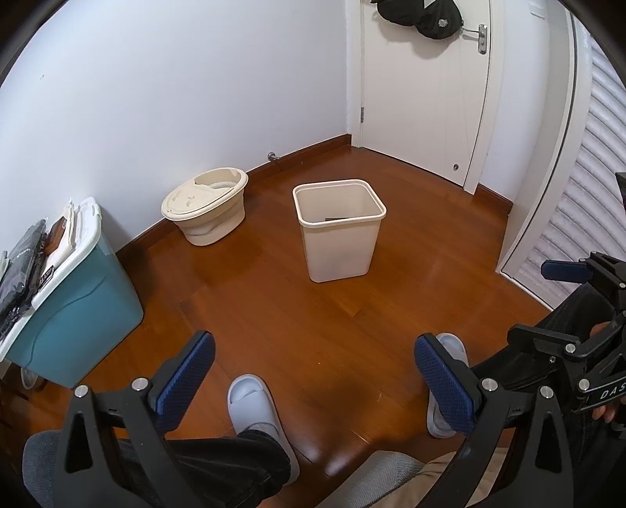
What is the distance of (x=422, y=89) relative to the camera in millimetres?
966

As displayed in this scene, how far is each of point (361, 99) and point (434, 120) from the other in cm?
50.6

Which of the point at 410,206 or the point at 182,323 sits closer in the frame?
the point at 182,323

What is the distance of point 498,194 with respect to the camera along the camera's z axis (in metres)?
1.013

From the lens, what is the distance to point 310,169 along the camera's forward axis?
1.301 meters

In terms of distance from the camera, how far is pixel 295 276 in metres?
0.770

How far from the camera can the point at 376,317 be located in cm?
65.3

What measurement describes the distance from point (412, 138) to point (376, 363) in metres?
1.287

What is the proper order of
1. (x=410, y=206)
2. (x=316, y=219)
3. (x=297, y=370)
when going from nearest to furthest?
(x=297, y=370)
(x=316, y=219)
(x=410, y=206)

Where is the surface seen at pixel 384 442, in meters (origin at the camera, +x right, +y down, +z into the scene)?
(0.162, 0.413, 0.416)

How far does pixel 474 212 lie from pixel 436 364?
4.109ft

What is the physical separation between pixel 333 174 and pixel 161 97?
3.153 ft

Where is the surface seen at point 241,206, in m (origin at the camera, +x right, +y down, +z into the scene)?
(-0.299, -0.235, 0.930)

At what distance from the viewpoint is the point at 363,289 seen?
72.2 cm

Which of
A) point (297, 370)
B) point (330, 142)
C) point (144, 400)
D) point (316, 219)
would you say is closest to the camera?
point (144, 400)

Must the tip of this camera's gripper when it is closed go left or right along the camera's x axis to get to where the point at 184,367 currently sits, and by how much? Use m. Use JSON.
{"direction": "left", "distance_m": 0.053}

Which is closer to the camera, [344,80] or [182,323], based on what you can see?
[182,323]

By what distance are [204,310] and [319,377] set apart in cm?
40.7

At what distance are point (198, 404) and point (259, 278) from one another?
443mm

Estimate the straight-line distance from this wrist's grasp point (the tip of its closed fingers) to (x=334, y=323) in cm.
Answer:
53.5

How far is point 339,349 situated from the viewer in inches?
23.34

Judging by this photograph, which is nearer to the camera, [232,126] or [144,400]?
[144,400]

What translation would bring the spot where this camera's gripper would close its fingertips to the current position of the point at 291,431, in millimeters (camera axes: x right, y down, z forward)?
(-52, 355, 319)

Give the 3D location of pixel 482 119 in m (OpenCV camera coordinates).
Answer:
(0.874, -0.746, 0.830)

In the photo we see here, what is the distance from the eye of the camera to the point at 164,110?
2.190 ft

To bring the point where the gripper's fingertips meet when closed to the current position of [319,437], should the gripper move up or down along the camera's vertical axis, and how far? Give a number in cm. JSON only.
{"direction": "down", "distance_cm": 36.4}

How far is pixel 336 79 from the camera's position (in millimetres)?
1164
